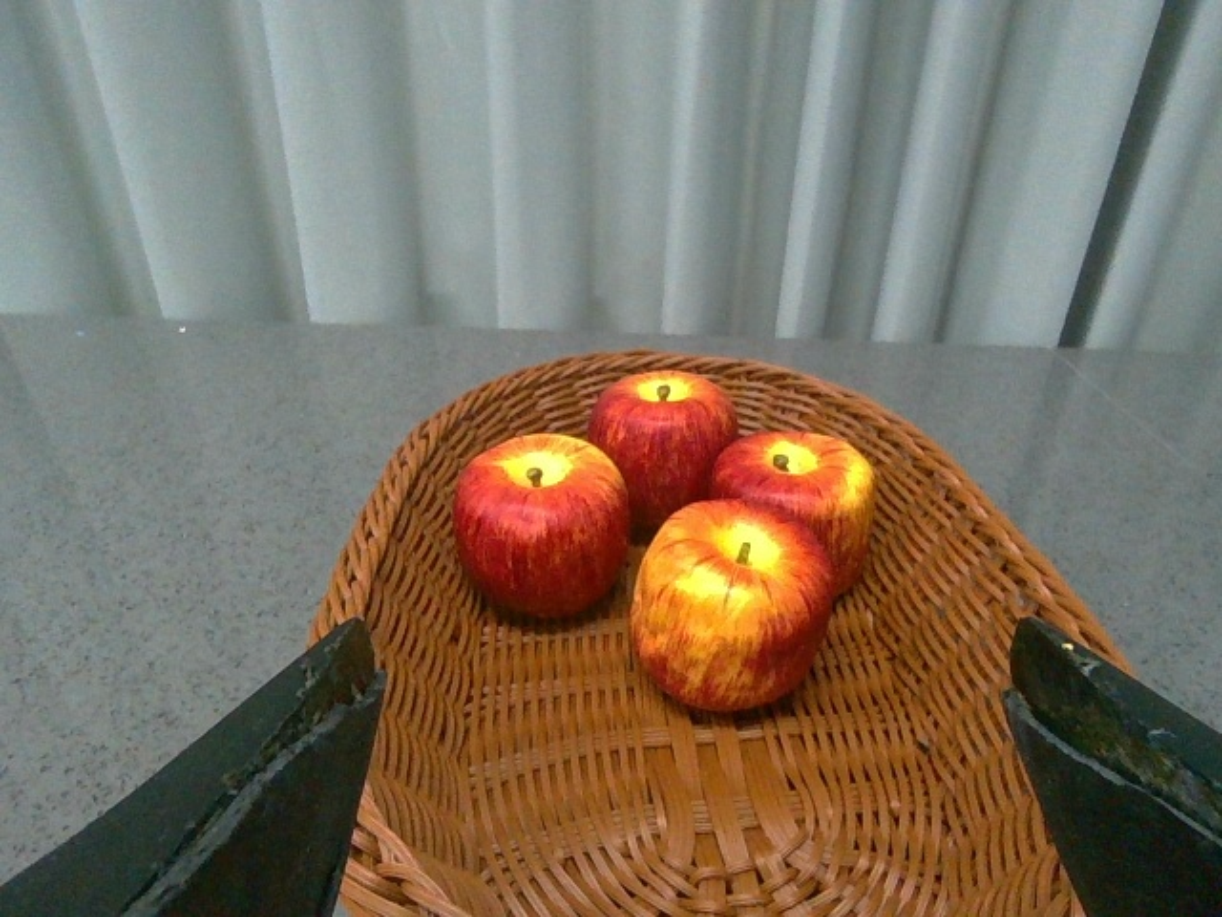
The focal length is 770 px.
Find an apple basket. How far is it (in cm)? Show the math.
Location: (541, 782)
Opposite edges: (312, 634), (1106, 634)
Size in the image = 1106 - 312 = 794 px
Actual size ≈ 23.8 cm
Depth = focal length * actual size / size in the image = 770 * 23.8 / 794 = 23.1 cm
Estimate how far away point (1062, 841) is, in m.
0.088
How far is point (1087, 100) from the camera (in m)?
0.554
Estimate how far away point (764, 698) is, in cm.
25.7
